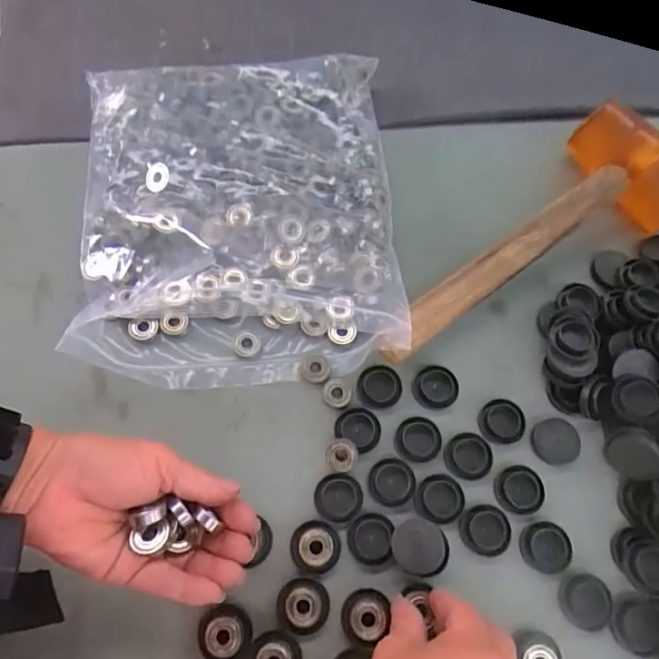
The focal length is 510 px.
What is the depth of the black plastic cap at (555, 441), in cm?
35.9
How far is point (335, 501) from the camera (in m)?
0.340
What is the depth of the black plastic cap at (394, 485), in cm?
34.7
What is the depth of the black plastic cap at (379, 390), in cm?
37.1
